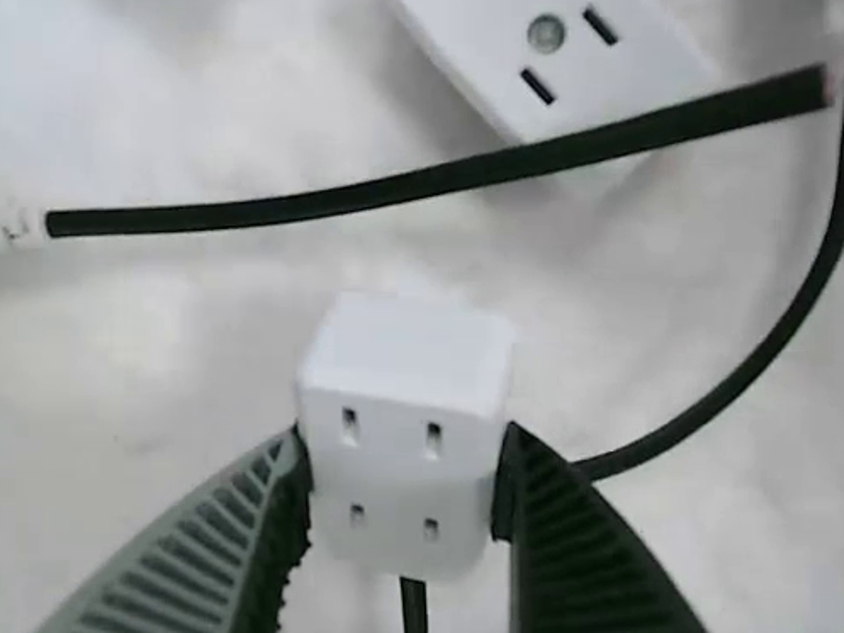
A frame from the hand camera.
gripper opening for the white plug at pixel (x=405, y=379): 3.0 cm
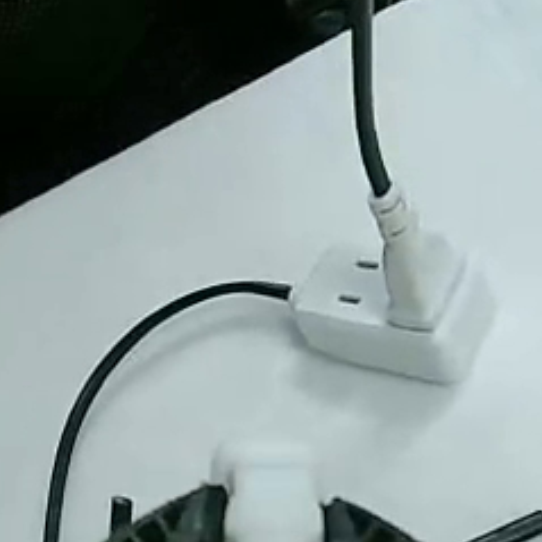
gripper opening for the white two-prong plug at pixel (x=404, y=311): 5.0 cm
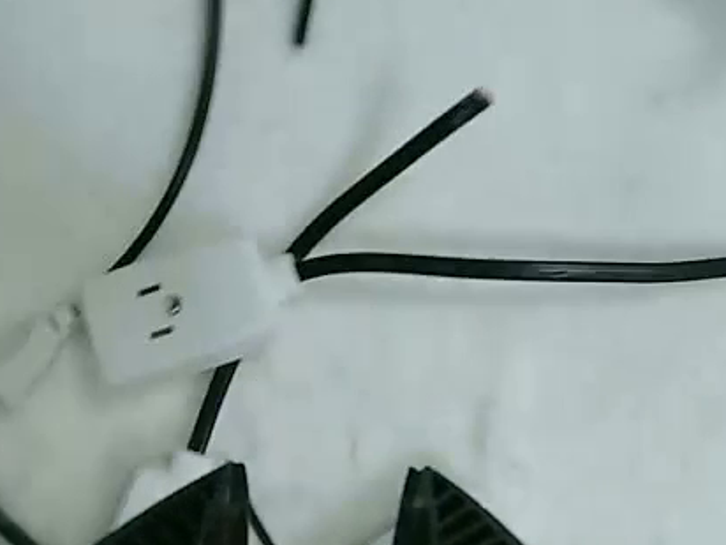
gripper opening for the plug at pixel (x=192, y=311): 3.2 cm
